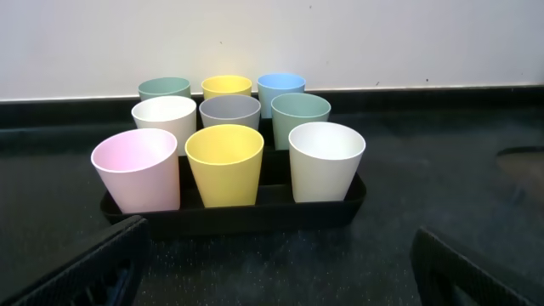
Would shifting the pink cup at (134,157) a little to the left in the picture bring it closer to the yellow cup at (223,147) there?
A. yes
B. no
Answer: B
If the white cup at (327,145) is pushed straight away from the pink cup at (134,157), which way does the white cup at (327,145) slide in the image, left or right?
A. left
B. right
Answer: B
